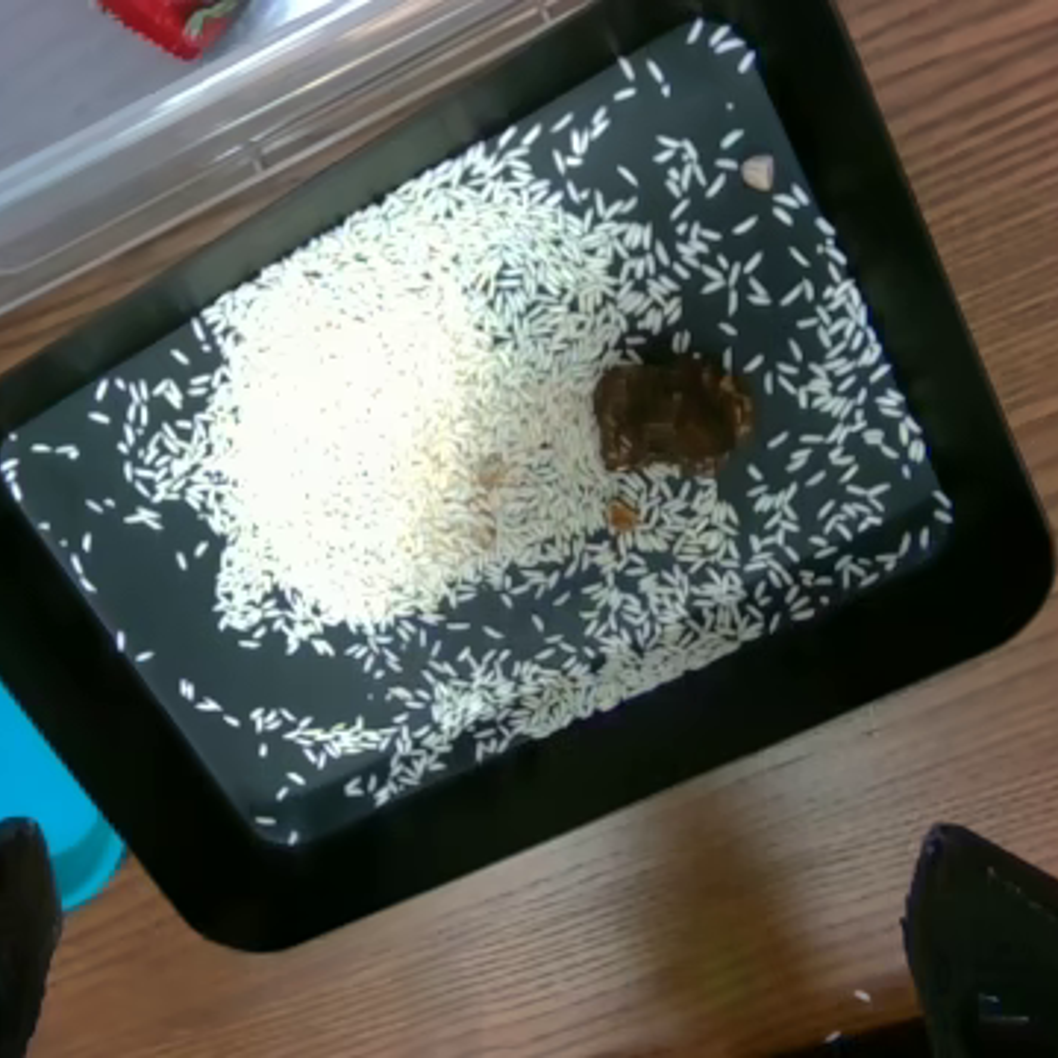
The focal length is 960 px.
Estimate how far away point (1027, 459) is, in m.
0.273
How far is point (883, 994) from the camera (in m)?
0.331
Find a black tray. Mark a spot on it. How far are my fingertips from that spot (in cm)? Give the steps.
Where the fingertips would meet: at (475, 875), depth: about 9.5 cm
Black tray: at (260, 894), depth: about 31.6 cm
Forward = object depth - fingertip depth = 31.6 - 9.5 = 22.1 cm
Right of the fingertips: about -7.2 cm
Down from the fingertips: about 8.8 cm
Distance = sqrt(forward^2 + right^2 + down^2) = sqrt(22.1^2 + (-7.2)^2 + 8.8^2) = 24.9 cm
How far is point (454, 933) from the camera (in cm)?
33.7
